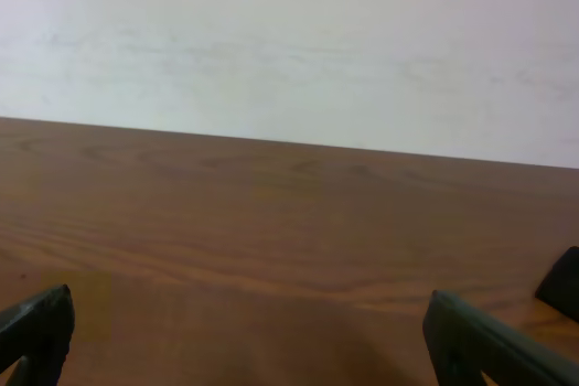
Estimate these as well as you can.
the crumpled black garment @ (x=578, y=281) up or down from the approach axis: Down.
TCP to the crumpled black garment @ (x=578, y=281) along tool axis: 17.3 cm.
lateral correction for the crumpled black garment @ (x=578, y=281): 28.1 cm right.
